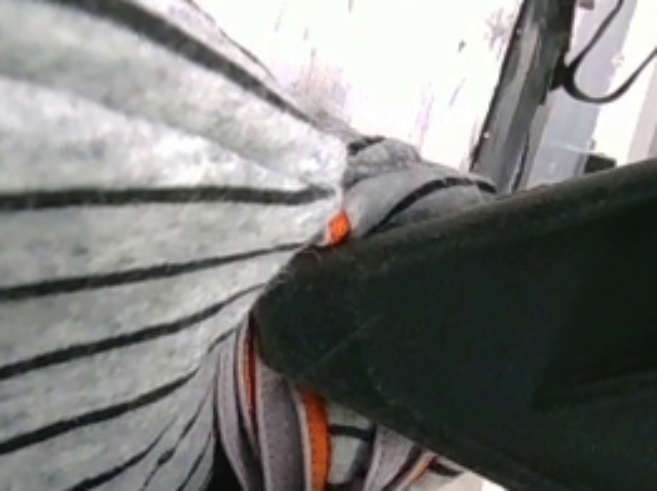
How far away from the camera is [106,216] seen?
73mm

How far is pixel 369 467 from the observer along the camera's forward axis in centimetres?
11.8

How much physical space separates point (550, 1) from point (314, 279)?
11.29 inches

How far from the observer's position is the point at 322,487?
11.5cm

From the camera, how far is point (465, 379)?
113 mm

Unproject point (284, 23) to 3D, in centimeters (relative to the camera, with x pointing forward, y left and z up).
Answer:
(13.0, 0.5, 2.8)

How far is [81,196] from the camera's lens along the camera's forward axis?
7.0 centimetres

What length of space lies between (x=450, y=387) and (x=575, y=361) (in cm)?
1.5

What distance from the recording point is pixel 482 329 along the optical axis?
0.370 ft

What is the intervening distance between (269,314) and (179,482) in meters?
0.024

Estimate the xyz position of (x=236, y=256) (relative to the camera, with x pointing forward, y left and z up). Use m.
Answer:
(0.091, 0.008, -0.001)

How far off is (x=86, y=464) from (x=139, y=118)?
31 mm

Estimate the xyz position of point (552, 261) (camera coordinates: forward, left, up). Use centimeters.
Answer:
(11.2, -2.6, -0.2)

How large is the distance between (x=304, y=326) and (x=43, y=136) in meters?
0.056

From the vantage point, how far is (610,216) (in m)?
0.111

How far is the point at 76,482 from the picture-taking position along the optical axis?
0.272ft

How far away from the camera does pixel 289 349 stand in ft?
0.378
